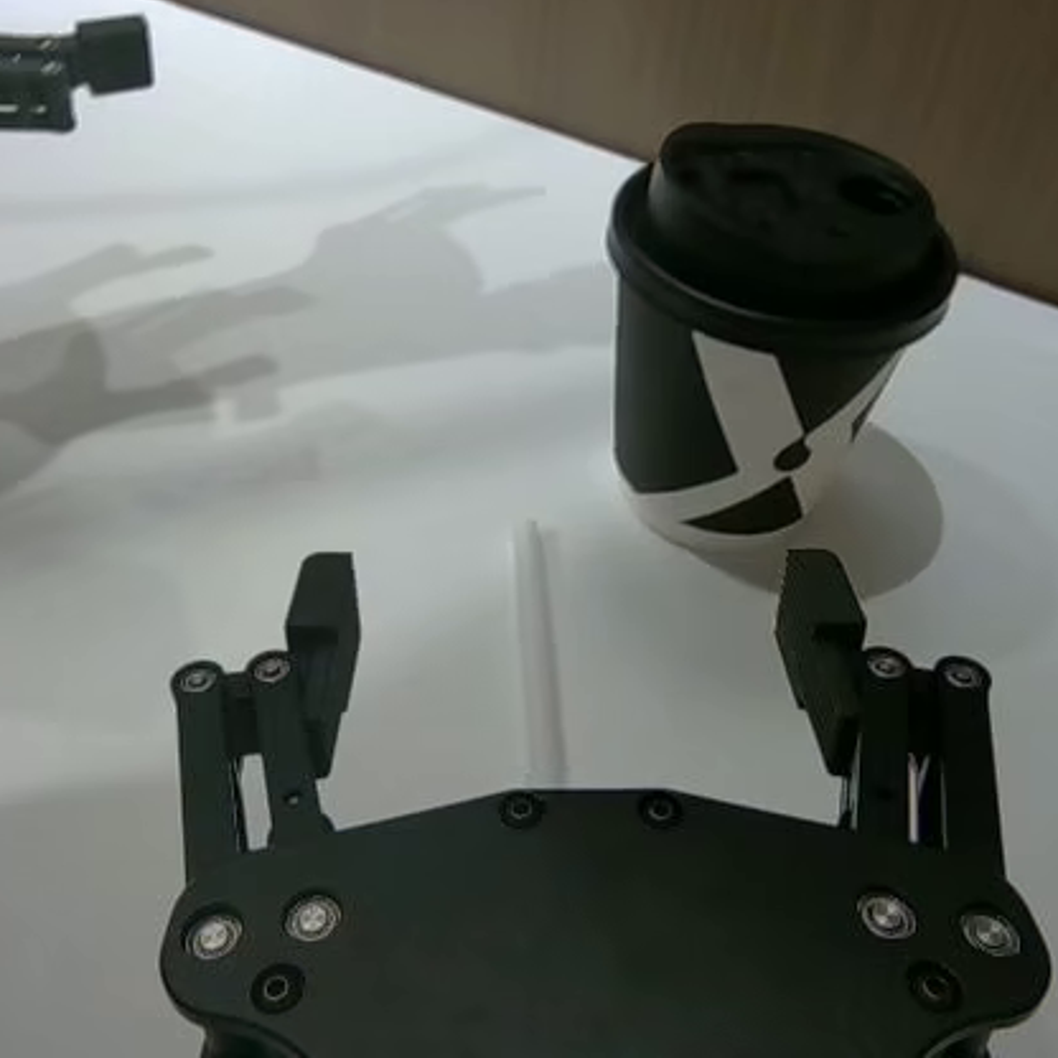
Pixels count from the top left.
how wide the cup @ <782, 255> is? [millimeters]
77 millimeters.
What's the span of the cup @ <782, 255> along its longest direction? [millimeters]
117 millimeters.
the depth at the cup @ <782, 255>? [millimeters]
235 millimeters.
